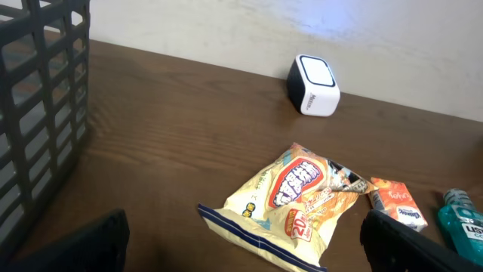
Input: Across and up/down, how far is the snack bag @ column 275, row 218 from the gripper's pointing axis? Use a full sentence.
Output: It's 34 mm to the right and 116 mm down in the gripper's frame.
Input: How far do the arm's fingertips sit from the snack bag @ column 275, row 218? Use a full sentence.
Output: The snack bag @ column 275, row 218 is located 170 mm from the end effector's fingertips.
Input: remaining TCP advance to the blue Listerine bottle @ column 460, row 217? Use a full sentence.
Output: Projected onto the approach axis, the distance from the fingertips to the blue Listerine bottle @ column 460, row 217 comes to 169 mm.
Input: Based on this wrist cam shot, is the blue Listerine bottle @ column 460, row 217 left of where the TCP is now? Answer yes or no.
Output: No
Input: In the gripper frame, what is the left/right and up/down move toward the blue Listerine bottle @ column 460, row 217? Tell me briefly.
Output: You'd move 286 mm to the right and 164 mm down.
